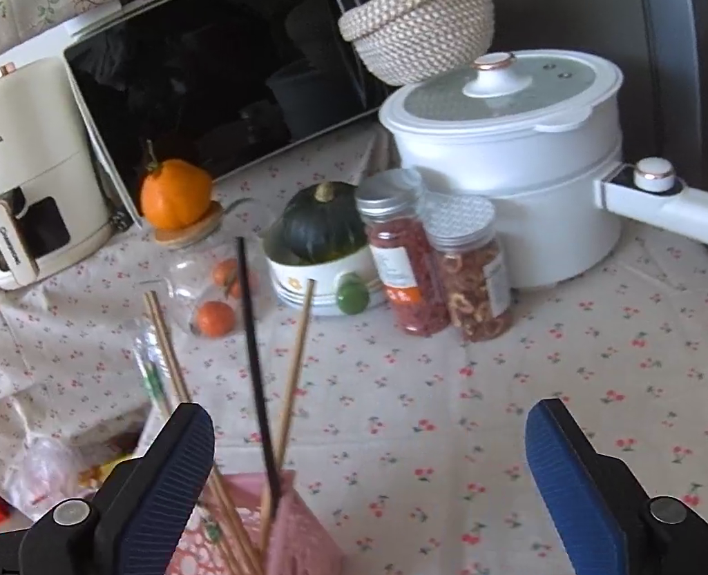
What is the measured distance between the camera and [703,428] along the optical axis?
0.301 metres

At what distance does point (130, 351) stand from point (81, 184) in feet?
0.843

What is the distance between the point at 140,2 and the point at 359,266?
409 millimetres

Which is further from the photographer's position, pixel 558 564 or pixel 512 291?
pixel 512 291

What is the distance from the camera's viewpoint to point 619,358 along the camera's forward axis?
383mm

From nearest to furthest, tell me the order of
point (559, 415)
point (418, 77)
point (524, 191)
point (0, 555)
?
point (0, 555), point (559, 415), point (524, 191), point (418, 77)

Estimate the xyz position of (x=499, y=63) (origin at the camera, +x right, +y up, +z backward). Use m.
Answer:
(0.133, 0.206, -0.426)

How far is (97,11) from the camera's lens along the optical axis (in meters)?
0.477

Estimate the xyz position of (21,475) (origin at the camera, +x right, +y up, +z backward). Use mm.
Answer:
(-496, -285, -607)

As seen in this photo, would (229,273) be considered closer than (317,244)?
No

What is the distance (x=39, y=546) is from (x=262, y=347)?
1.561ft

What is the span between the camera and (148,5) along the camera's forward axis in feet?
1.656

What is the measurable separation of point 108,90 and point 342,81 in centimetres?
31.3

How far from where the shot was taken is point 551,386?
1.273 feet

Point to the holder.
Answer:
(265,561)

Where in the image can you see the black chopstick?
[253,353]

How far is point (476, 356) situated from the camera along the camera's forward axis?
442mm

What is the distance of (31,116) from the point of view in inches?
22.17

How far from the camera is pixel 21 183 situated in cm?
57.9
